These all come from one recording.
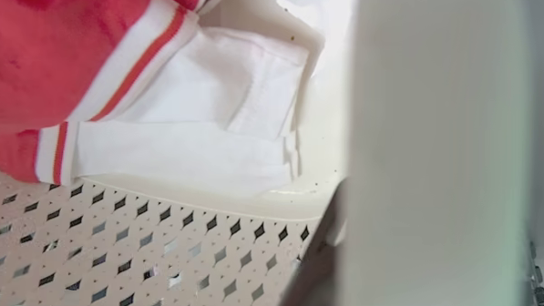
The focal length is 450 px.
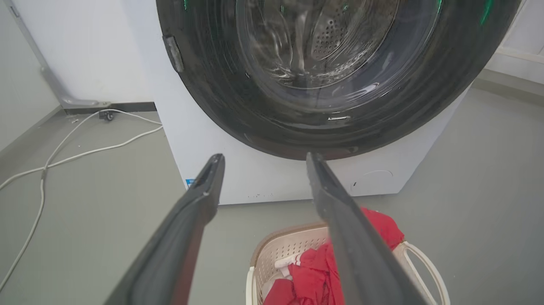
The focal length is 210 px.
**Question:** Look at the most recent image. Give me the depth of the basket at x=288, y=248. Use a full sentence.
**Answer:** The basket at x=288, y=248 lies at roughly 16.8 inches from the camera.

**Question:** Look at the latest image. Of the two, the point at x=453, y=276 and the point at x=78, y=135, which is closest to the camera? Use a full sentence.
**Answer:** Weighing the point at x=453, y=276 against the point at x=78, y=135 for camera distance, the nearer is the point at x=453, y=276.

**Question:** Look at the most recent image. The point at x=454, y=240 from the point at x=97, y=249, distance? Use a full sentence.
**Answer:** The real-world distance between the point at x=454, y=240 and the point at x=97, y=249 is approximately 37.5 inches.

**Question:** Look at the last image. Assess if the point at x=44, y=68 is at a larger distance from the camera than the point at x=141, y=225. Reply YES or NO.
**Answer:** YES

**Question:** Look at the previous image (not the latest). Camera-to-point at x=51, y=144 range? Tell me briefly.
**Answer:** The scene depth at the point at x=51, y=144 is 10.9 inches.

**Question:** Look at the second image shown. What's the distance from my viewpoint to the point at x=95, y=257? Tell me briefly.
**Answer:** The depth of the point at x=95, y=257 is 20.1 inches.

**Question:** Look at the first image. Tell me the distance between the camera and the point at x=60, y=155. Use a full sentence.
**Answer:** The z-distance from the camera to the point at x=60, y=155 is 11.0 inches.

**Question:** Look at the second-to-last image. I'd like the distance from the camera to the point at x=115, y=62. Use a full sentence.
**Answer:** Relative to the camera, the point at x=115, y=62 sits at a depth of 8.9 inches.

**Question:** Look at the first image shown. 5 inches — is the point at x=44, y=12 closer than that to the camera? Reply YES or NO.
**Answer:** NO

